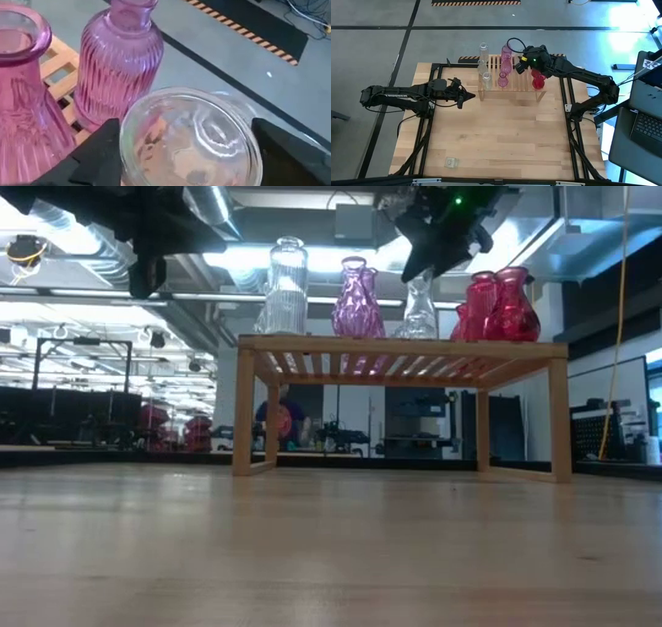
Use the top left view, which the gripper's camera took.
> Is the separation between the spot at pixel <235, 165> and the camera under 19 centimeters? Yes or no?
yes
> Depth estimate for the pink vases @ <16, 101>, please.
~13.7 centimeters
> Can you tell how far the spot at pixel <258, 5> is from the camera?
~264.0 centimeters
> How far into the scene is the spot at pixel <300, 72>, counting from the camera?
~219.6 centimeters
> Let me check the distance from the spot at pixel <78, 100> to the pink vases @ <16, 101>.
~11.5 centimeters
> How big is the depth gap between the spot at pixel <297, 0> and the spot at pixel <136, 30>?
~267.7 centimeters
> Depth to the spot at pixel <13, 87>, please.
~12.8 centimeters
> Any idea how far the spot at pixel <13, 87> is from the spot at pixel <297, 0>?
~319.8 centimeters
